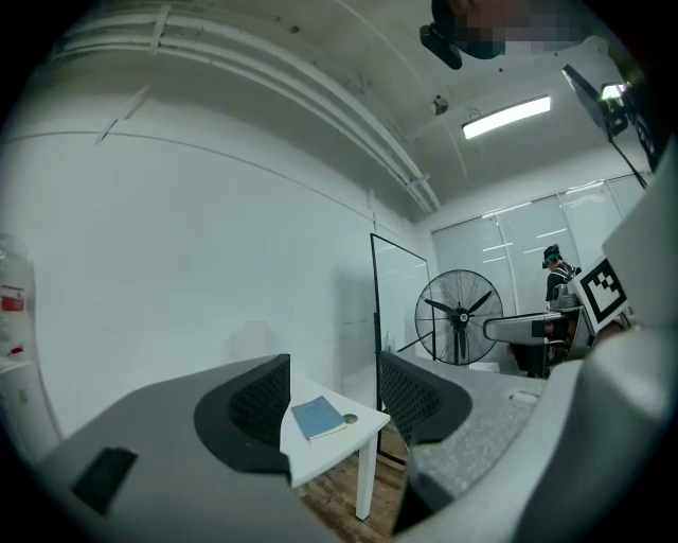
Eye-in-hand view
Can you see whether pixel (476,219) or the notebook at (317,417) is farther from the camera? pixel (476,219)
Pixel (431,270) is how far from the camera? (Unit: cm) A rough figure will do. approx. 245 cm
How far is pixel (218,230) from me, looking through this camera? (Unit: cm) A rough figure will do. approx. 75 cm
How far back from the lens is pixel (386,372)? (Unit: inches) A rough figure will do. approx. 4 in
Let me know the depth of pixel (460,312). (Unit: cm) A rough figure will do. approx. 111 cm
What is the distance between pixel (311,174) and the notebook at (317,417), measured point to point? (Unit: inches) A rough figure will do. approx. 69 in
